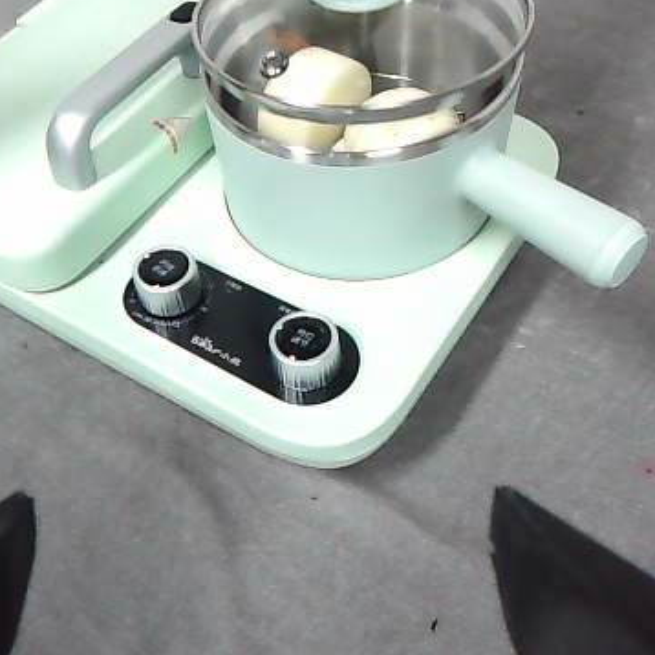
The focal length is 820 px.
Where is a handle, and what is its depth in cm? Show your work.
Location: (569, 225)
Edge pixels: (472, 158), (634, 266)
Size in pixels = √((634 − 472)² + (266 − 158)²) = 195 px
Physical size ≈ 8.5 cm
Depth = focal length × physical size ÷ size in pixels = 820 × 8.5 ÷ 195 = 35.7 cm
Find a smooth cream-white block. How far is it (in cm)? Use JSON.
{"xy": [322, 75], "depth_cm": 38.2}
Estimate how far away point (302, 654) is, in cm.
36.6
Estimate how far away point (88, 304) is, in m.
0.43
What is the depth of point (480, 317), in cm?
47.0
